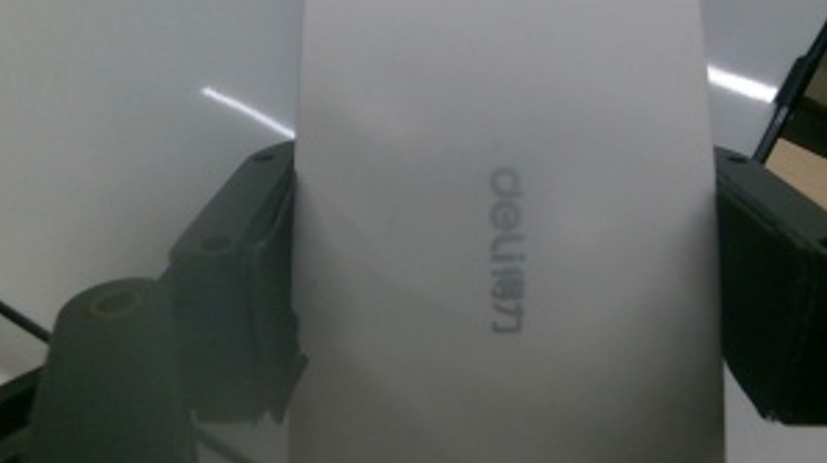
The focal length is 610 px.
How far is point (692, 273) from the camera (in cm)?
8.3
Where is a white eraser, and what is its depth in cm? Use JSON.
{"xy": [506, 286], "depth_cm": 8.2}
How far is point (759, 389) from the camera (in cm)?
7.6
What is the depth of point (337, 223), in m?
0.085
